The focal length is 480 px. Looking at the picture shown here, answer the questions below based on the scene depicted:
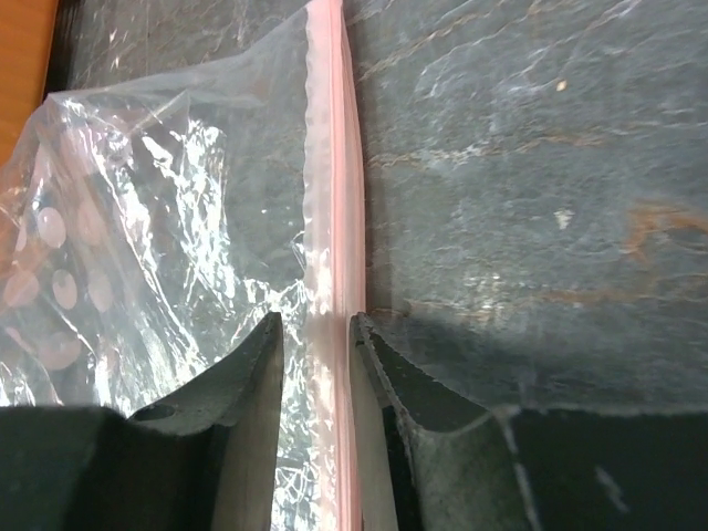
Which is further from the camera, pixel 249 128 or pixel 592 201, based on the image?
pixel 249 128

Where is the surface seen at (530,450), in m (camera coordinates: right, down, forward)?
(0.012, 0.013, 0.033)

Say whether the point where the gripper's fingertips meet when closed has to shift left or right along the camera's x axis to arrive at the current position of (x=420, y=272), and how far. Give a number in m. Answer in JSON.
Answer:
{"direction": "right", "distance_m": 0.033}

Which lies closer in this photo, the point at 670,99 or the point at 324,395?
the point at 670,99

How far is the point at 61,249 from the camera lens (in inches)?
12.25

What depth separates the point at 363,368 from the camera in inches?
3.98

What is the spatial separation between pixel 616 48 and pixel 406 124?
61mm

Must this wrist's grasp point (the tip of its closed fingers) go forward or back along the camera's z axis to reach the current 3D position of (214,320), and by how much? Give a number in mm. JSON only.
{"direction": "forward", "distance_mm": 66}

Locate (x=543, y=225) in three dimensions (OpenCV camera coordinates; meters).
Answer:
(0.049, -0.011, 0.129)

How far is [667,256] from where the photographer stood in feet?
0.365

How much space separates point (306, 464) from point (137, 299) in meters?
0.144

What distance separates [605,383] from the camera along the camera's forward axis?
0.383 feet

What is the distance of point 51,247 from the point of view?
1.031 feet

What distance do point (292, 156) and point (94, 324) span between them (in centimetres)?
18.5

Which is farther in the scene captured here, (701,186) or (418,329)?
(418,329)

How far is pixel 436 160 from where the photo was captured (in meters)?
0.150

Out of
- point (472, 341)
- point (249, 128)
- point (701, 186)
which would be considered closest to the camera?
point (701, 186)

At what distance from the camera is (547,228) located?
12.8 cm

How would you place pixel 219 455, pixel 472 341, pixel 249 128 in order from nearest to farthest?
pixel 219 455, pixel 472 341, pixel 249 128

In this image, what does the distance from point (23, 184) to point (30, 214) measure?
0.023 metres

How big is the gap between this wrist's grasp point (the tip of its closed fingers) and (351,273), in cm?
2.1

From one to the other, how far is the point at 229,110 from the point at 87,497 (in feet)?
0.697

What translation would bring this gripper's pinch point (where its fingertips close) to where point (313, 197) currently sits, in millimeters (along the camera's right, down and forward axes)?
(-3, -42, 27)

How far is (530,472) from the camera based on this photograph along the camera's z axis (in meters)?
0.032

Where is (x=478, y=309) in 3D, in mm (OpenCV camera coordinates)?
(35, 12, 138)

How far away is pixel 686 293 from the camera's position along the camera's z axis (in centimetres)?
10.8
